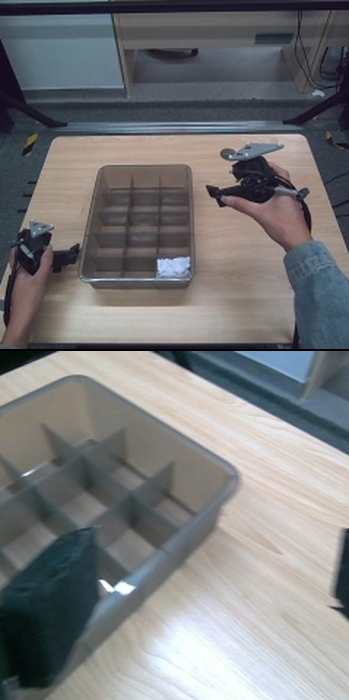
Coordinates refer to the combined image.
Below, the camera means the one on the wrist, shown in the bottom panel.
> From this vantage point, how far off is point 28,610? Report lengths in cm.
approximately 6.3 cm
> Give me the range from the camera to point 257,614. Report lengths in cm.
approximately 28.4 cm
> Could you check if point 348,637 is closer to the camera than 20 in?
yes
